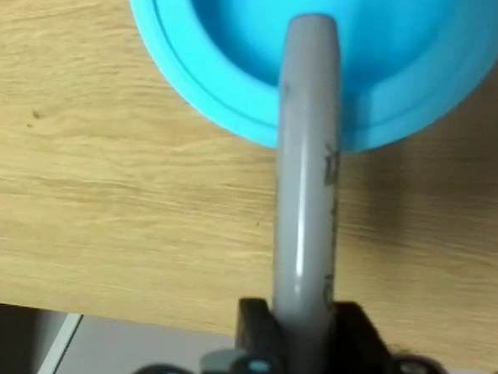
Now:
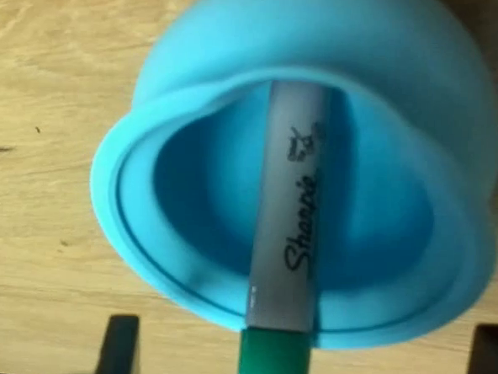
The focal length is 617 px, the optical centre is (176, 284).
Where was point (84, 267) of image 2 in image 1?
[52, 147]
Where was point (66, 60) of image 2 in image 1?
out of view
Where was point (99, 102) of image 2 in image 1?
out of view
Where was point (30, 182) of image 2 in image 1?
[12, 32]
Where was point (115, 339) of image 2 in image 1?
on the gripper
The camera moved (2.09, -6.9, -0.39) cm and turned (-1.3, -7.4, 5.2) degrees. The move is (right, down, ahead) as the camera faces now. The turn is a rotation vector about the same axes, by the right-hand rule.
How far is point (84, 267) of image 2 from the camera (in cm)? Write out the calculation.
In image 1: (52, 147)
Lens distortion: small
Without the rotation = (52, 147) rotated by (1.3, 7.4, -5.2) degrees = (120, 143)
Disparity in y = 143 − 267 = -124 px
Pixels from centre = 143 − 284 = -141 px
Depth = (focal length × move down − pixels from centre × move ahead) / disparity = (617 × (-6.9) − (-141) × (-0.39)) / (-124) = (-4257.3 − 54.99) / (-124) = -4312.29 / (-124) = 34.8 cm
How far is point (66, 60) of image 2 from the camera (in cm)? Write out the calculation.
In image 1: out of view, so can't triangulate
Depth by eye ≈ 22.7 cm
